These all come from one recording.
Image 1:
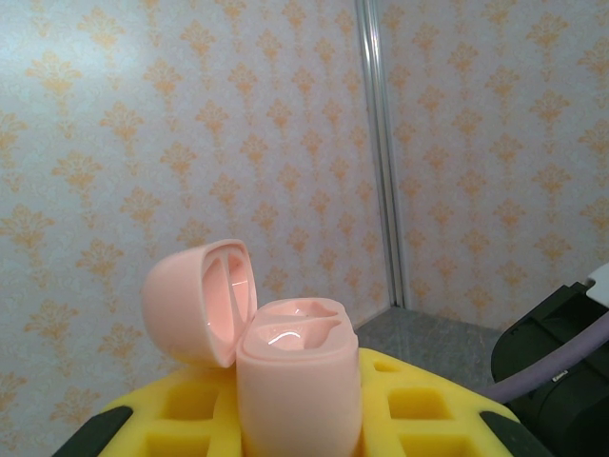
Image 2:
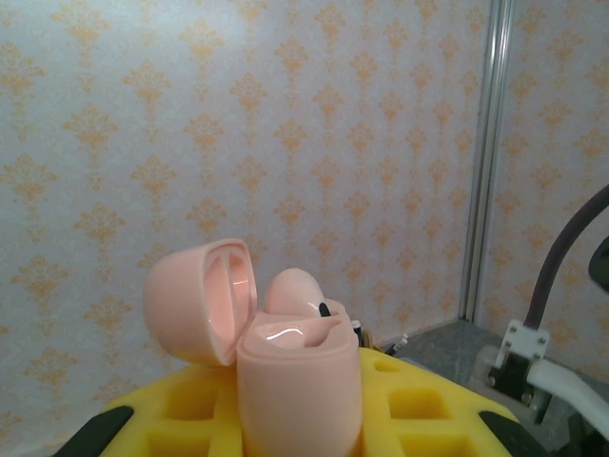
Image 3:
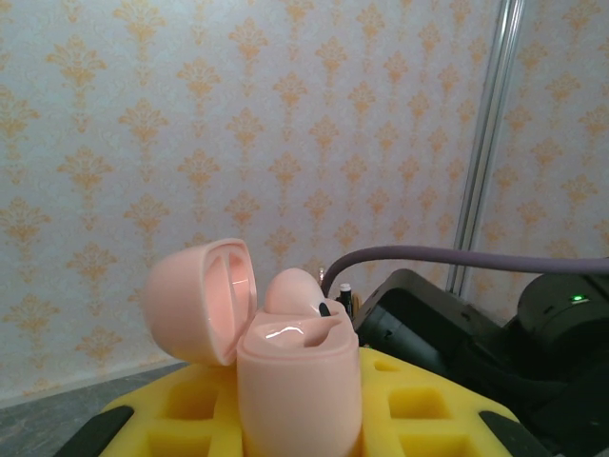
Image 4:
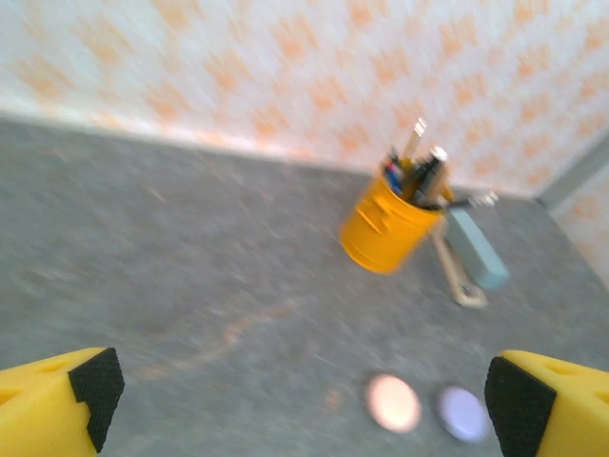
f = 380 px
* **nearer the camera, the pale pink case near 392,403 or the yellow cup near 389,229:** pale pink case
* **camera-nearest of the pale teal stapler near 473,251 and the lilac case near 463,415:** lilac case
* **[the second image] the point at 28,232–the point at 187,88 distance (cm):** 27.5
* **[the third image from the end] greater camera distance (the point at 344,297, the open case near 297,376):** point at 344,297
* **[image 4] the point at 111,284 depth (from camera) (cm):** 35.1
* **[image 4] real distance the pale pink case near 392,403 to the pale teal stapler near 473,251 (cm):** 22.9
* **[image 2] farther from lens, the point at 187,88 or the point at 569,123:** point at 569,123
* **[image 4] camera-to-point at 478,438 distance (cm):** 37.3
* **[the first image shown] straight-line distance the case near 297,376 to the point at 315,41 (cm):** 81.2
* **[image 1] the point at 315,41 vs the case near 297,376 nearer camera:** case near 297,376
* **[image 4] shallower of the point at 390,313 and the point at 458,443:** point at 458,443
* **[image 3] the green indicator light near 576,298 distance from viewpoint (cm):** 18.8
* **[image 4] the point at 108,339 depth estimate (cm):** 31.8
